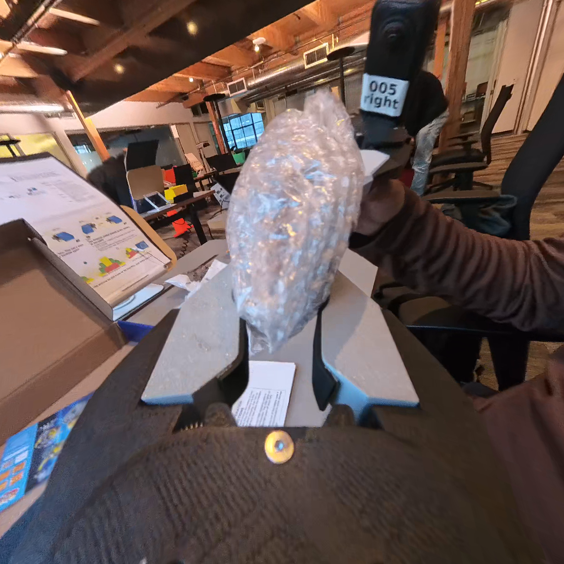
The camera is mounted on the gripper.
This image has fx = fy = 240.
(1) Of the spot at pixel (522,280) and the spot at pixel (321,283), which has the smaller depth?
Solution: The spot at pixel (321,283) sits closer.
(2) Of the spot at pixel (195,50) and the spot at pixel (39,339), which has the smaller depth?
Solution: The spot at pixel (39,339) sits closer.
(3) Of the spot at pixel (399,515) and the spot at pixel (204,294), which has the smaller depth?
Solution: The spot at pixel (399,515) sits closer.
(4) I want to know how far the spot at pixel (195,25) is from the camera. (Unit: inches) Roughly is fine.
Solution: 151 inches, roughly.
